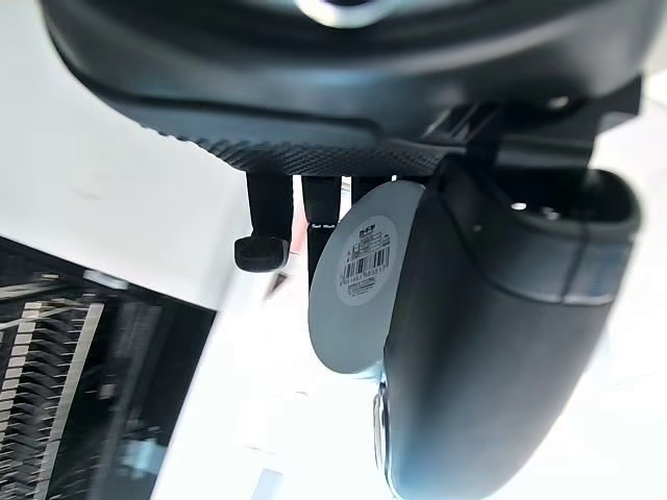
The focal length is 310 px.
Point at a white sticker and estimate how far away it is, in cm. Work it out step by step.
Position in the image: (369, 250)
Edges: (350, 304), (384, 215)
Apparent size = √((384 - 350)² + (304 - 215)²) = 95 px
Real size ≈ 2.9 cm
Depth = focal length × real size / apparent size = 310 × 2.9 / 95 = 9.5 cm
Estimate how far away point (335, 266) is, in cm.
11.0
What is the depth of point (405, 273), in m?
0.065
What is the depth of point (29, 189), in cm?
48.5
